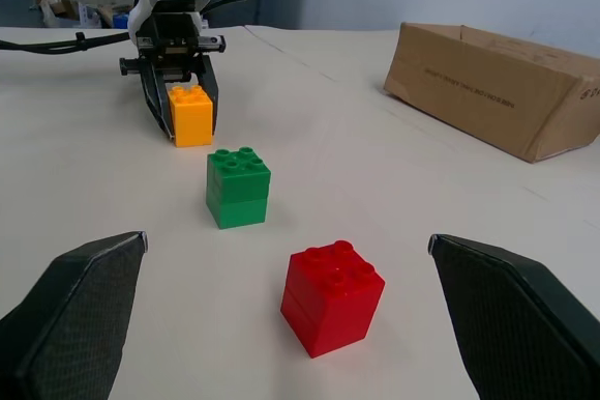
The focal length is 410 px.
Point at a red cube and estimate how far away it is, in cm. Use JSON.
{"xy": [334, 289], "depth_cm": 16.5}
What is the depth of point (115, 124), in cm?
35.0
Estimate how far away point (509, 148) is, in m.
0.399
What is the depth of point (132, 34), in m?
0.336
